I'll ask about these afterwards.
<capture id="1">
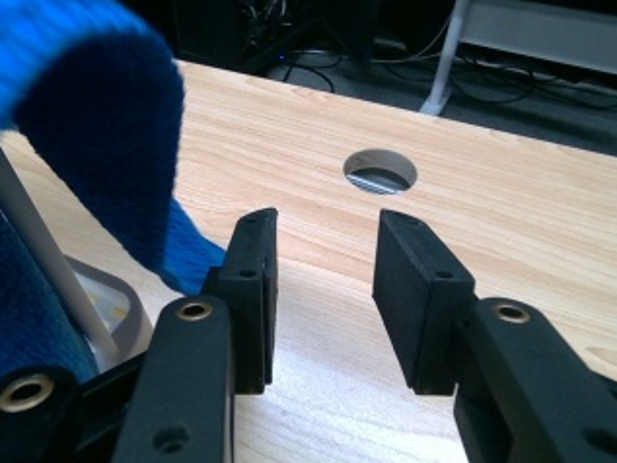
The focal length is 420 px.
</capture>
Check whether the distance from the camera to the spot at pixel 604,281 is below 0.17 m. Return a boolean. false
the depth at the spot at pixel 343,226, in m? 0.255 m
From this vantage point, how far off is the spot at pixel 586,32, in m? 1.232 m
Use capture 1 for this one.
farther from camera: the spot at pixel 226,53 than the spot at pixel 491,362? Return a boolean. true
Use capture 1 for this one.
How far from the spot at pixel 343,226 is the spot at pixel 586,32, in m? 1.370 m
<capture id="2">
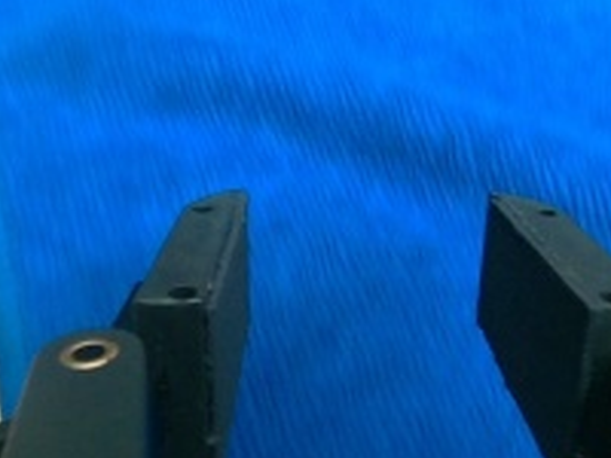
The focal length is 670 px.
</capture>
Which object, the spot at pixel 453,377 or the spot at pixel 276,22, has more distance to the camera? the spot at pixel 276,22
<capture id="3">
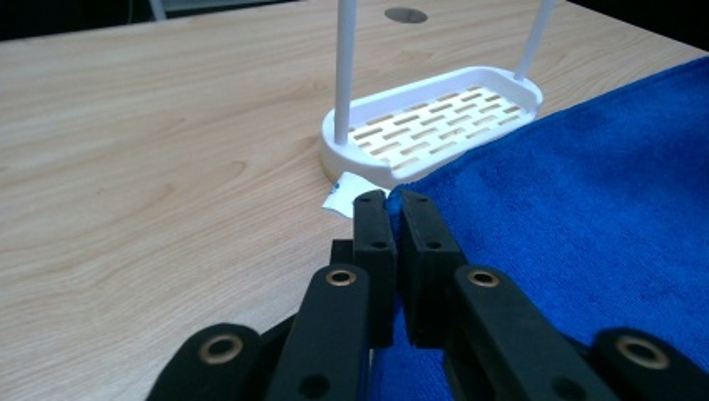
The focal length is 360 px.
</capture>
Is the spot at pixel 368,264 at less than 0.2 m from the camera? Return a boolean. true
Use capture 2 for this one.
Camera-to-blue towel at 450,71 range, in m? 0.175 m
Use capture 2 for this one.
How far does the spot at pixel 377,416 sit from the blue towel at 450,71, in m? 0.094 m
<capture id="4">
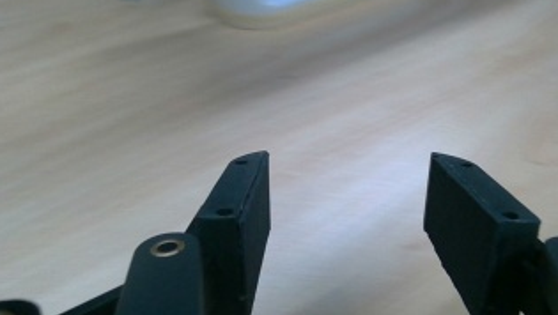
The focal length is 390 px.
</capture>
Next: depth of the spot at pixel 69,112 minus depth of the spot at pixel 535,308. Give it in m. 0.133 m
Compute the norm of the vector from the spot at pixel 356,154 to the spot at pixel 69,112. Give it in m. 0.140 m
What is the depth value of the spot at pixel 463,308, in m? 0.130 m
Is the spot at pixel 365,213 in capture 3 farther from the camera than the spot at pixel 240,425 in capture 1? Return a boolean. false
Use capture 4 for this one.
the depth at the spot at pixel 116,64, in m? 0.219 m
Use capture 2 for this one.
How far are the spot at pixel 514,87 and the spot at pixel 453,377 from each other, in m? 0.084 m
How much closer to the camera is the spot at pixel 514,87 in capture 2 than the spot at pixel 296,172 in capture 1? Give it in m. 0.113 m
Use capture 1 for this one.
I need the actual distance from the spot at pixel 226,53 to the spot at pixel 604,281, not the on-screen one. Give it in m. 1.449 m
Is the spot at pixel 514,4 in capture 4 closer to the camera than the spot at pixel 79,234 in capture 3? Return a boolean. false
